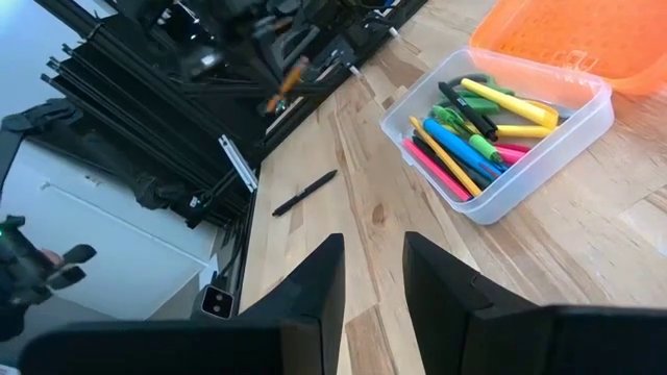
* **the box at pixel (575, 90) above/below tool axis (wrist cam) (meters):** 0.04 up
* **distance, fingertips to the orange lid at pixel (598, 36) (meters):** 0.32
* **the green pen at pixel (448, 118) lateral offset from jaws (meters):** 0.10 to the right
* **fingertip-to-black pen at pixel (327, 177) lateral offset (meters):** 0.03 to the left
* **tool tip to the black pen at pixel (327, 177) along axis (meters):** 0.38
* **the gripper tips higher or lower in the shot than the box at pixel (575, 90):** lower
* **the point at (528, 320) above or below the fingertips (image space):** below
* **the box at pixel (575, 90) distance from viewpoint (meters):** 0.25
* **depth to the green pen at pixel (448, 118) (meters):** 0.35
